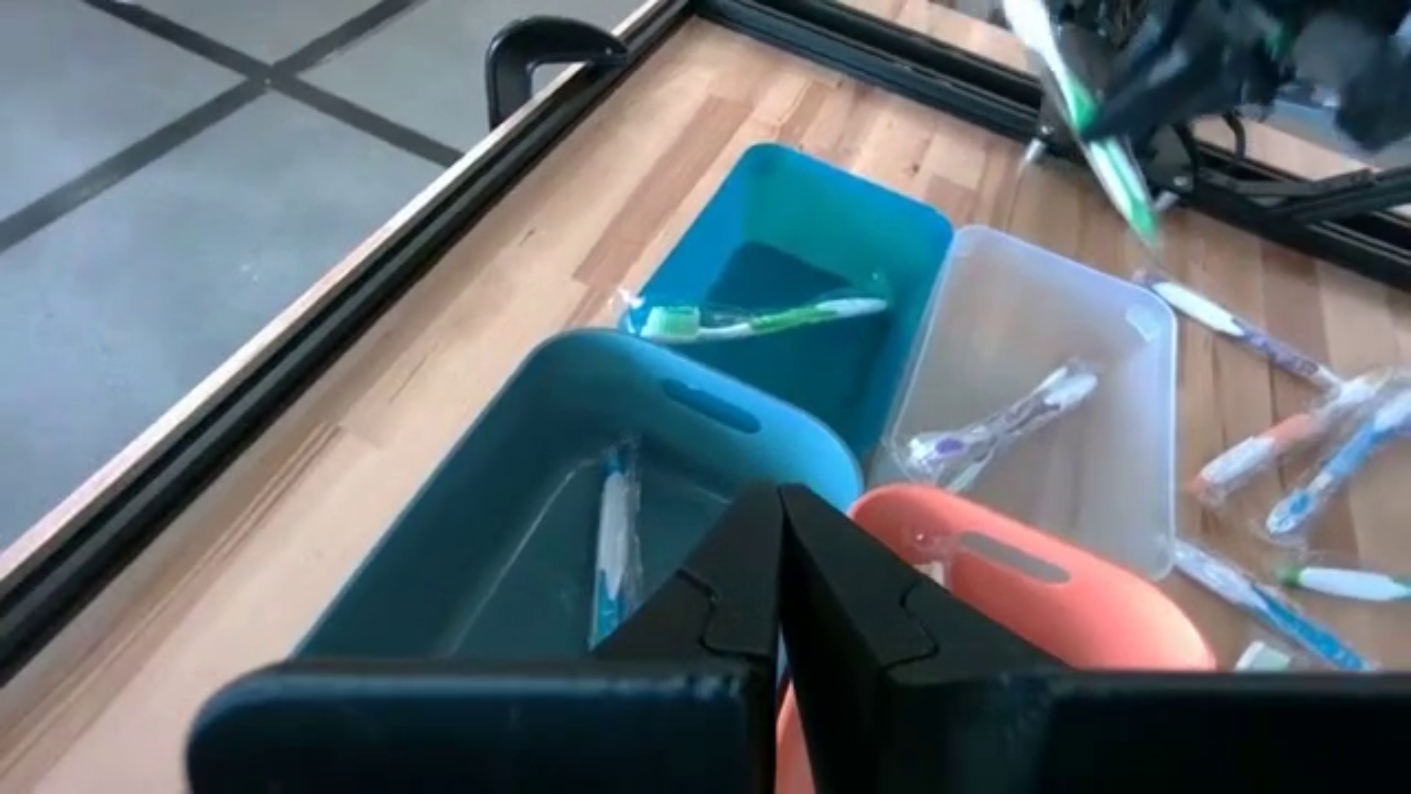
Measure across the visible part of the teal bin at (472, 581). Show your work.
Real size ≈ 18.1 cm
Edge pixels: (306, 640), (757, 391)
Size in pixels = √((757 − 306)² + (640 − 391)²) = 515 px
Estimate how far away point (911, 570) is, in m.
0.076
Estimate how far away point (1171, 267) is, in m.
0.517
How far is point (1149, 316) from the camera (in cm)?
39.1
